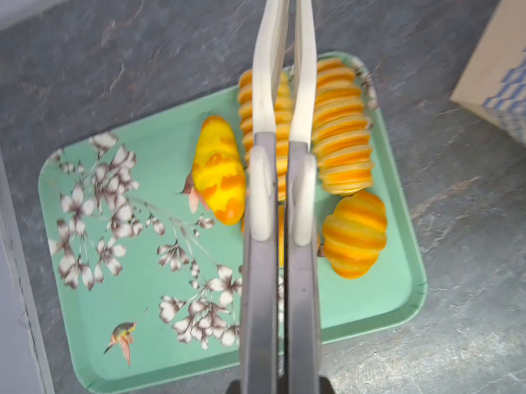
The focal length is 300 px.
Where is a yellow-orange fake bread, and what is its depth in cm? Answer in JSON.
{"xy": [357, 223], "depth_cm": 30.7}
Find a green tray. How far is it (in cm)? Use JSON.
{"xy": [368, 303], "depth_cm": 35.1}
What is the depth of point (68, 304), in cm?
39.4
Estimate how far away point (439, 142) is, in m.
0.350
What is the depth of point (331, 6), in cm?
37.3
